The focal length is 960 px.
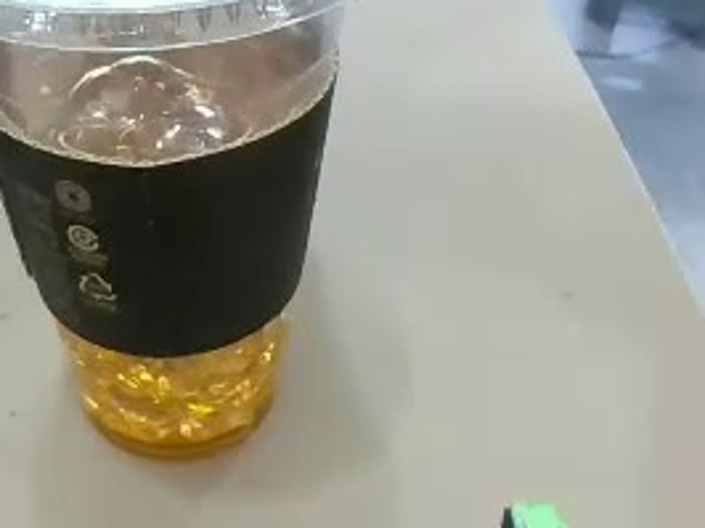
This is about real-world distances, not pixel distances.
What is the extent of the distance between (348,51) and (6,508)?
0.244m

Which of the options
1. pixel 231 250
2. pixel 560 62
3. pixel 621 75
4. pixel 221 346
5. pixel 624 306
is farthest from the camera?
pixel 621 75

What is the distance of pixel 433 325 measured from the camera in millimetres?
293

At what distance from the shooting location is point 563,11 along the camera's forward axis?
7.297 feet

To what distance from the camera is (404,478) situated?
0.252 metres

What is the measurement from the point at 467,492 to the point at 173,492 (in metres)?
0.078

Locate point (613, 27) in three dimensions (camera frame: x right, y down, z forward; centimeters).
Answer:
(63.3, -55.9, 220.9)

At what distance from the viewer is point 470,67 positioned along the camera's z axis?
0.399 metres

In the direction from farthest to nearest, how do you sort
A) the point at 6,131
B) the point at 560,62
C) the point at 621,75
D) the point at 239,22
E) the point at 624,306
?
1. the point at 621,75
2. the point at 560,62
3. the point at 624,306
4. the point at 6,131
5. the point at 239,22

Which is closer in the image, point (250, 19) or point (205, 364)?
point (250, 19)

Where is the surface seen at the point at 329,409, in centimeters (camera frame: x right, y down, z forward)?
(-0.6, 4.1, 26.7)

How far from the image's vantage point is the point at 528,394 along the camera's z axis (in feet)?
0.908

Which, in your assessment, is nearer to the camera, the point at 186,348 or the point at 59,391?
the point at 186,348

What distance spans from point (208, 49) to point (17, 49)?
0.102ft

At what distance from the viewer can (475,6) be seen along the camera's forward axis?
43.8 centimetres

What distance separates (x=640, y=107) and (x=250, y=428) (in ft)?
6.179

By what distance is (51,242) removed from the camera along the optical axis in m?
0.187

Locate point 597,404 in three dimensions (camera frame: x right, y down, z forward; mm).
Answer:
(73, 41, 276)

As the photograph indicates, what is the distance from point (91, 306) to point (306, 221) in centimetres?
5.1

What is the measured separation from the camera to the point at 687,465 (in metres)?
0.262

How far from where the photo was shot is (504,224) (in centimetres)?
33.0

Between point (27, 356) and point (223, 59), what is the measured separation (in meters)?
0.152

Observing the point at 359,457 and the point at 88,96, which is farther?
the point at 359,457
